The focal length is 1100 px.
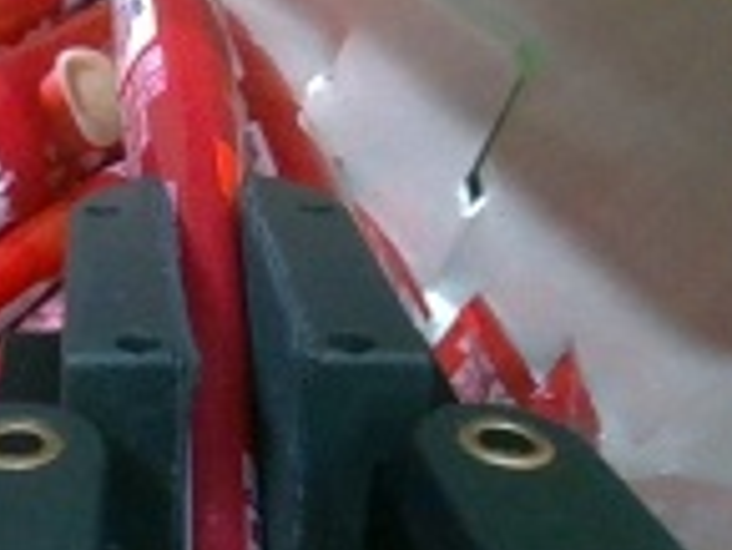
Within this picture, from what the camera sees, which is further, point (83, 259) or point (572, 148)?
point (572, 148)

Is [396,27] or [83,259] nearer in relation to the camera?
[83,259]

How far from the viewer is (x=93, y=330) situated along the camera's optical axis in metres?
0.08

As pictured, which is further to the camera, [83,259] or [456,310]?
[456,310]

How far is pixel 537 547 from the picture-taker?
0.07 metres

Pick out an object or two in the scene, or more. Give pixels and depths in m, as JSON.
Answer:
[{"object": "white box", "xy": [643, 184], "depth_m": 0.161}]

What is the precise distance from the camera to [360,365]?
7.8cm

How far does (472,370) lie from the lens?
0.20 metres

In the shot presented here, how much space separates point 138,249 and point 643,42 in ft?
0.25

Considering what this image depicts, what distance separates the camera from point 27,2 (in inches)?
6.49

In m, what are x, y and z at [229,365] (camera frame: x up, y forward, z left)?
(-0.008, 0.093, 0.012)

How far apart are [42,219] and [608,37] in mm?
75

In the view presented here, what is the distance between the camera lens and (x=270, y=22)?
18.7 centimetres

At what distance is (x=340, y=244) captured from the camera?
94 millimetres

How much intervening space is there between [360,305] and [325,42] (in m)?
0.10

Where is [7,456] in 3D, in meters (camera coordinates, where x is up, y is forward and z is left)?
(-0.012, 0.068, 0.023)

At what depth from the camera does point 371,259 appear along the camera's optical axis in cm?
9.2
